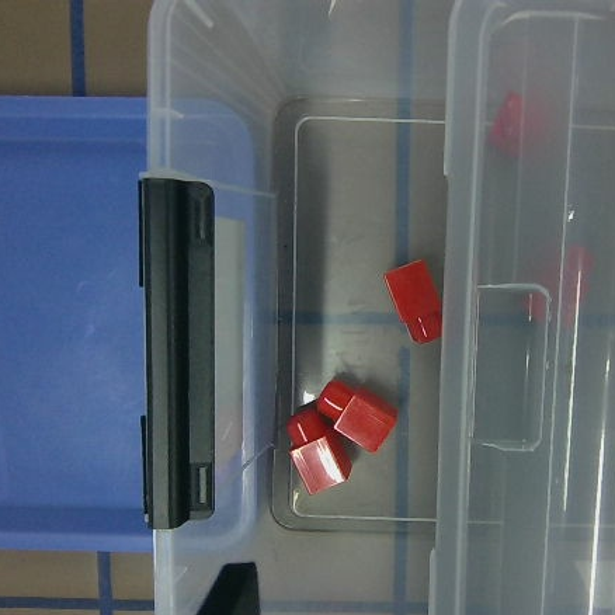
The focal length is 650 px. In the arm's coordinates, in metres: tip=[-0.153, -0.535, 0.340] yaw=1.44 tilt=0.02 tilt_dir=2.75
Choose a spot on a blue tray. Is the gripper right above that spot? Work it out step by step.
Blue tray: at (44, 294)
Spot straight below the gripper: (420, 373)
Error right in the picture ≈ -0.284 m
Error up in the picture ≈ 0.066 m
Picture right, in the arm's axes = (cos(yaw), sin(yaw)) = (cos(1.44), sin(1.44)) = (0.130, 0.991)
Picture up, in the arm's axes = (-sin(yaw), cos(yaw)) = (-0.991, 0.130)
Move = error right × picture right + error up × picture up = -0.284 × (0.130, 0.991) + 0.066 × (-0.991, 0.130) = (-0.102, -0.273) m
Goal = tip + move = (-0.153, -0.535) + (-0.102, -0.273) = (-0.255, -0.808) m
Length of the move = √((-0.102)² + (-0.273)²) = 0.291 m
Lined up (within 0.02 m)? 0.291 ≥ 0.02, so no
